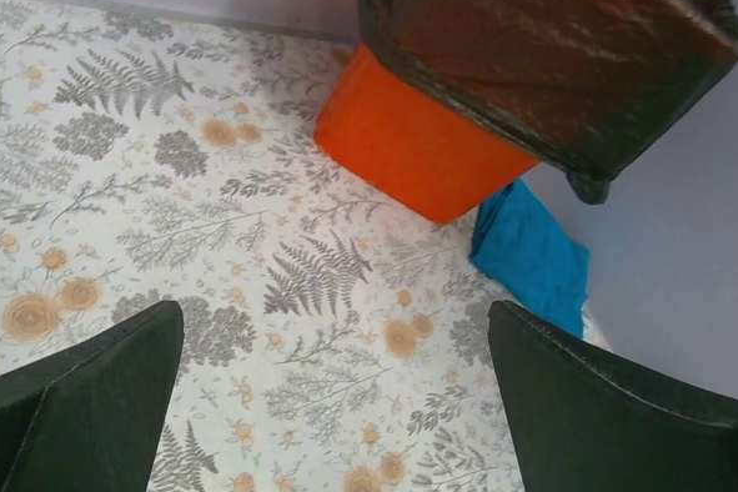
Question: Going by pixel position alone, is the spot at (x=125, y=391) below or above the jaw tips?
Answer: In the photo, the spot at (x=125, y=391) is below the jaw tips.

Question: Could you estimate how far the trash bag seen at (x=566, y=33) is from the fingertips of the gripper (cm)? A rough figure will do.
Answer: Around 43 cm to the trash bag seen at (x=566, y=33).

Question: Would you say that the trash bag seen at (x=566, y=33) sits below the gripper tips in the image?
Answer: No.

